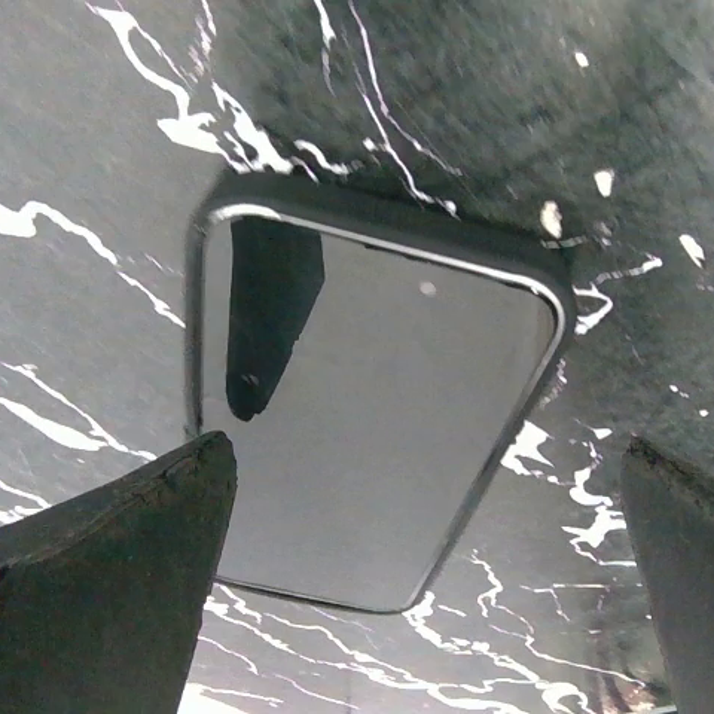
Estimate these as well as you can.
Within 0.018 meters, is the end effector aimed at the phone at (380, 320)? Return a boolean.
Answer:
false
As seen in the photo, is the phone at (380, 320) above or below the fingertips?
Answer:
above
